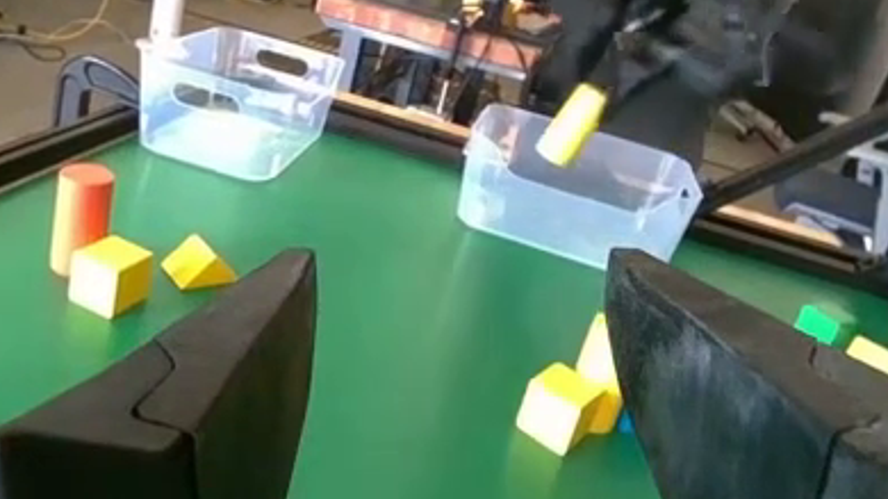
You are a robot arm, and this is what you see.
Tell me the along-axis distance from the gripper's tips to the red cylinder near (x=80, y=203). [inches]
~11.1 inches.
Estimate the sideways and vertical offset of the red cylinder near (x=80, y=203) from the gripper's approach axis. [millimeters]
192 millimeters to the left, 110 millimeters down.
